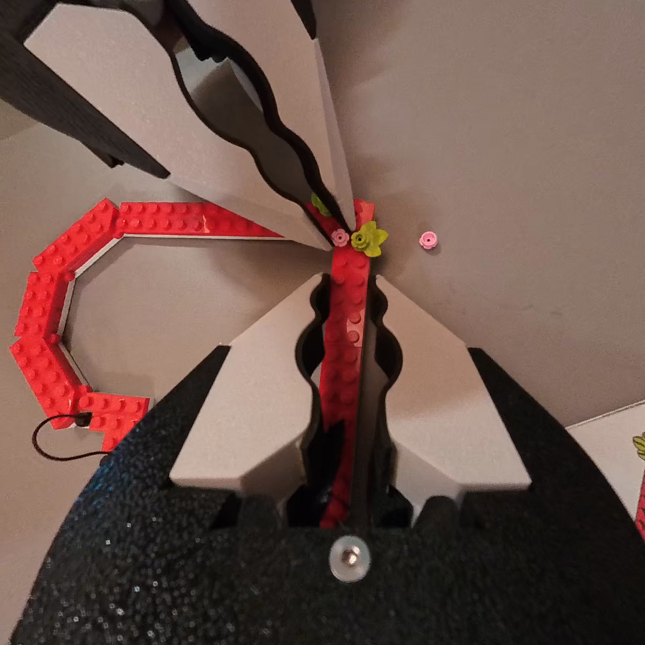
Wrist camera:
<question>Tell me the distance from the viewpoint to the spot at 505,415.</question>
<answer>7.4cm</answer>
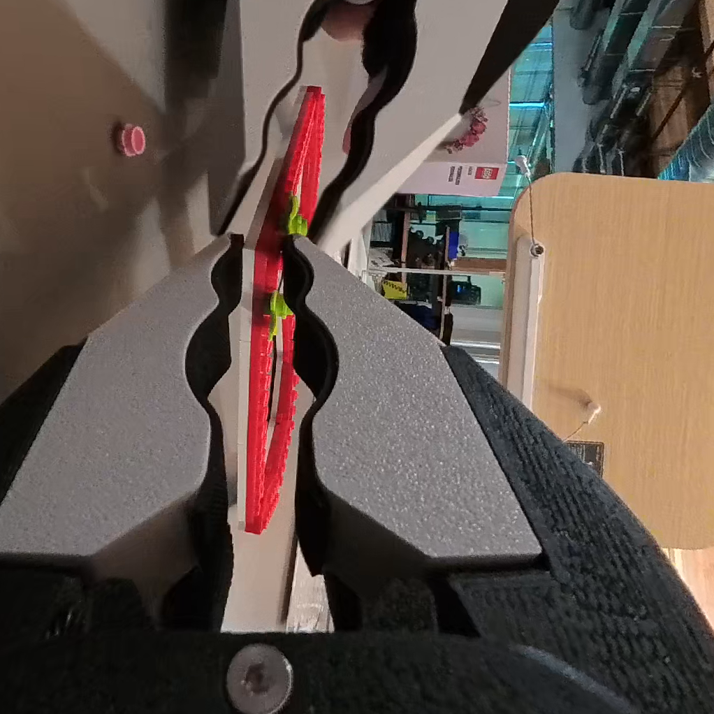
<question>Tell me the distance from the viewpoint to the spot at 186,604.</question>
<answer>18.0cm</answer>
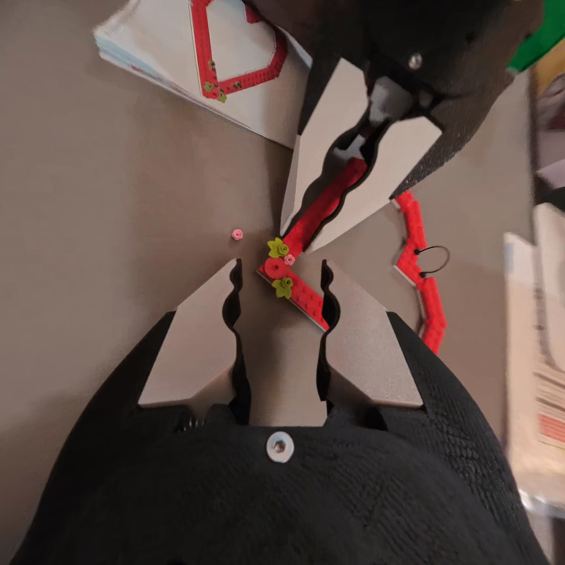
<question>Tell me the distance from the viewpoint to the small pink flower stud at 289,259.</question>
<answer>16.4cm</answer>
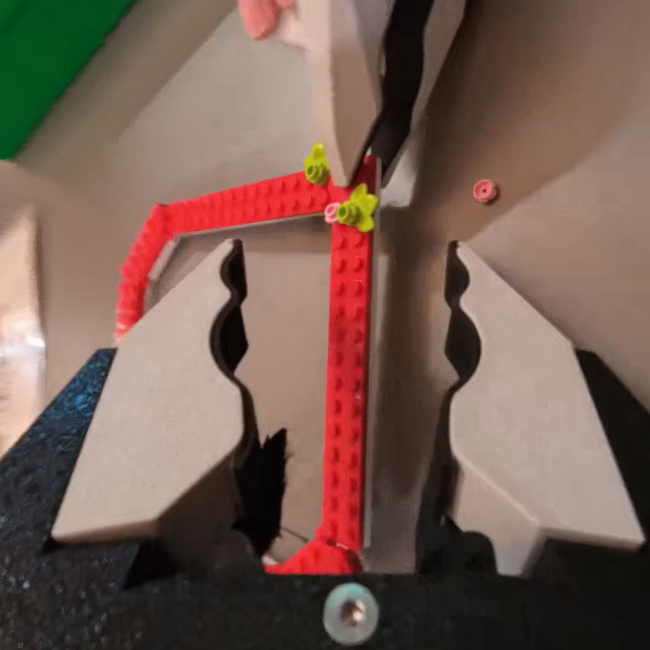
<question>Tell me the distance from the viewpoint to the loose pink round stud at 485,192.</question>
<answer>15.1cm</answer>
